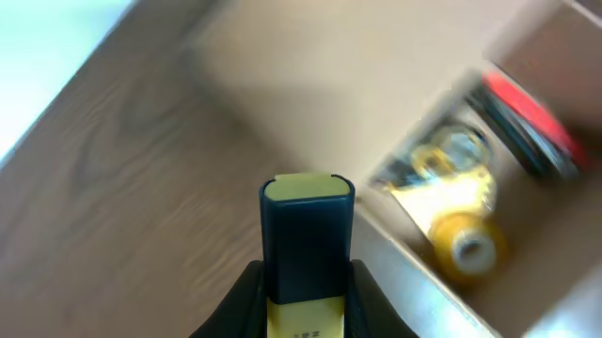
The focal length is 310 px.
Width across the yellow tape roll seen at column 467, row 238, please.
5.9 cm.
depth from camera for the yellow tape roll seen at column 467, row 238
25.9 cm.
